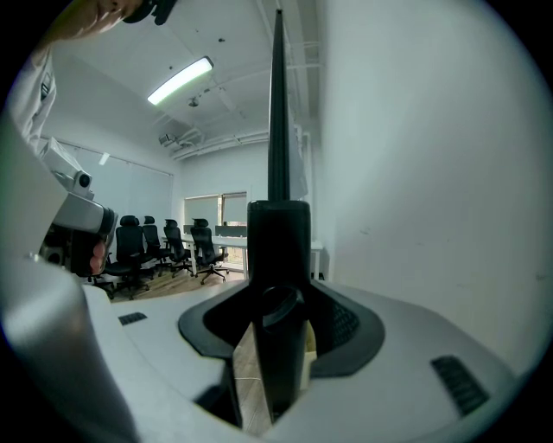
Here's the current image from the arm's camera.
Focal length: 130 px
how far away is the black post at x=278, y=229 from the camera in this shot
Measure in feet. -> 0.3ft
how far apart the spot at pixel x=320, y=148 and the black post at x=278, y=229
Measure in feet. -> 8.7ft
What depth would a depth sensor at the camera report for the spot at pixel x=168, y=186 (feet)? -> 8.9ft
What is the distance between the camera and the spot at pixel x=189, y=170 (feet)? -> 9.8ft
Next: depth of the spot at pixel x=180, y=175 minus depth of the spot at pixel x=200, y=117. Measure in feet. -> 2.1ft
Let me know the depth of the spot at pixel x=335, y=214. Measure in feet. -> 4.5ft
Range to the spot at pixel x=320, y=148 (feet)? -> 7.4ft
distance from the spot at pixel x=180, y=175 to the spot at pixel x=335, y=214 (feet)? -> 12.7ft
